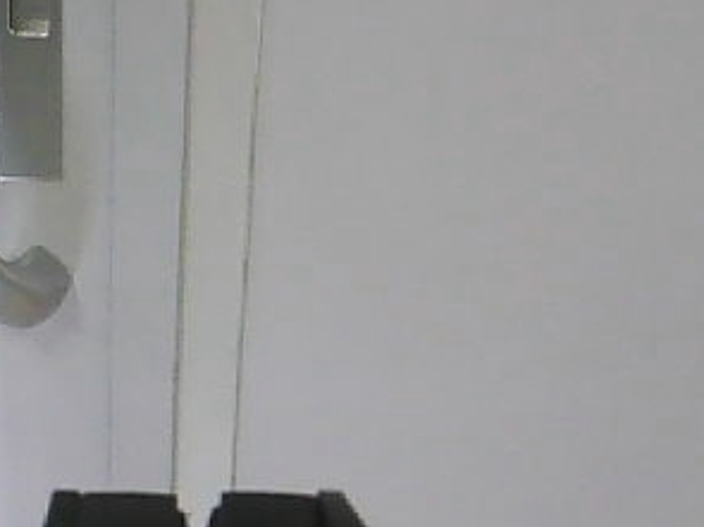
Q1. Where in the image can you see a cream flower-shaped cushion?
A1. Not visible

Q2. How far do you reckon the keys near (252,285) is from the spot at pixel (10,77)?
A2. Not visible

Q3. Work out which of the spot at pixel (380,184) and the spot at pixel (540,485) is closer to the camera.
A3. The spot at pixel (380,184)

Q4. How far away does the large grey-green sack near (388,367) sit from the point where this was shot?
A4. No large grey-green sack in view

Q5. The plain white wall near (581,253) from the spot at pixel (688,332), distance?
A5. 0.076 metres

